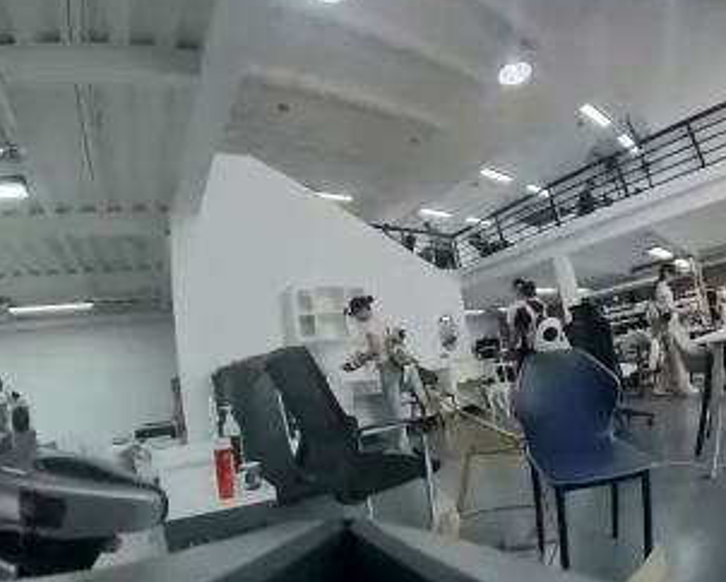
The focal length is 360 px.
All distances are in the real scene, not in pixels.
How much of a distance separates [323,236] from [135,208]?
2158 millimetres

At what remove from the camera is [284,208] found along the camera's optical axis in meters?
4.28

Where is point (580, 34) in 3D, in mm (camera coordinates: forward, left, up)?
(4978, -3588, 4365)

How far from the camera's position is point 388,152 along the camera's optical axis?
312.54 inches

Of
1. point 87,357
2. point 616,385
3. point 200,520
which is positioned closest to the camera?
point 200,520

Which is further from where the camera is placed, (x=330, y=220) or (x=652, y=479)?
(x=330, y=220)

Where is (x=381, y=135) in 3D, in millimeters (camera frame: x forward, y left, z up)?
(7418, -381, 3260)

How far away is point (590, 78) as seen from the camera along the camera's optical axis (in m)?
5.44

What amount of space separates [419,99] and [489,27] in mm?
1904

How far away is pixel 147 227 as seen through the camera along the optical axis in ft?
9.98

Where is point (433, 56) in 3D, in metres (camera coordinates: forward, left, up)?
(5.755, -1.215, 4.061)

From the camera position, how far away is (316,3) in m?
4.54

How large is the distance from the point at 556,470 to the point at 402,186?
7969mm

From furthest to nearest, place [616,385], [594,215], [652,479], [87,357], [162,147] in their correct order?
[594,215] > [87,357] > [162,147] > [652,479] > [616,385]

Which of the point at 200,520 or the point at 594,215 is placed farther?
the point at 594,215

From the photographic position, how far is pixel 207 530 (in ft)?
3.22

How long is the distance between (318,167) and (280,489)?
6.82 meters

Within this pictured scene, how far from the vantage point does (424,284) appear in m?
5.13

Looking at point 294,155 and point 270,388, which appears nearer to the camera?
point 270,388

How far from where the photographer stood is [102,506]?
159mm

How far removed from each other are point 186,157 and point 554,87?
6711 mm

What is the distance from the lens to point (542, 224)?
6.74 metres

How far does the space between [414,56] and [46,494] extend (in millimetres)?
7035
